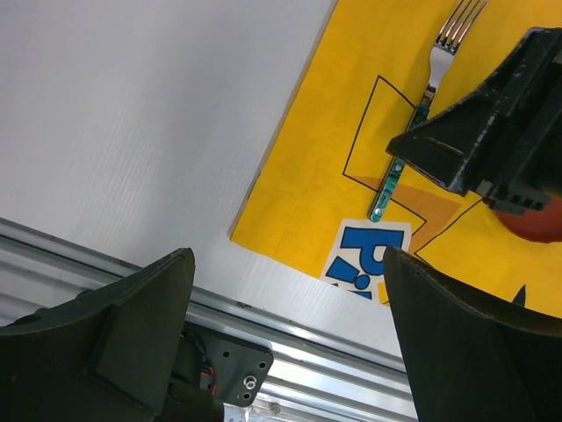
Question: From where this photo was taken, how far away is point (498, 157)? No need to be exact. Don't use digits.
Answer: Twenty-one centimetres

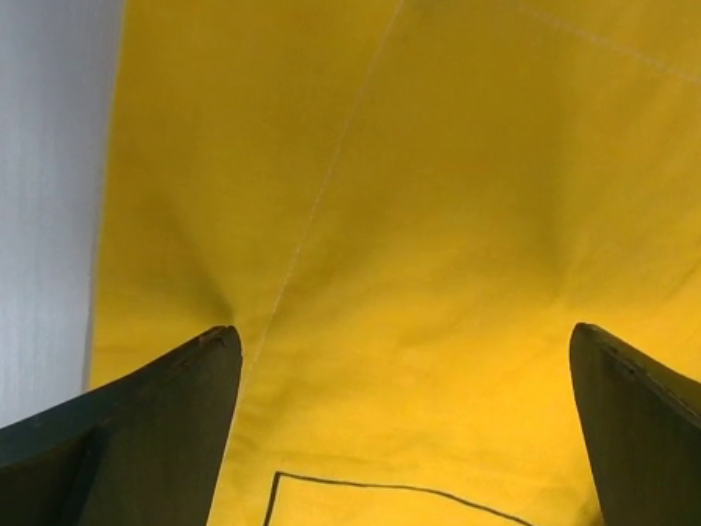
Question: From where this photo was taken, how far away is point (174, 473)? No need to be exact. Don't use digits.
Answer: Eleven centimetres

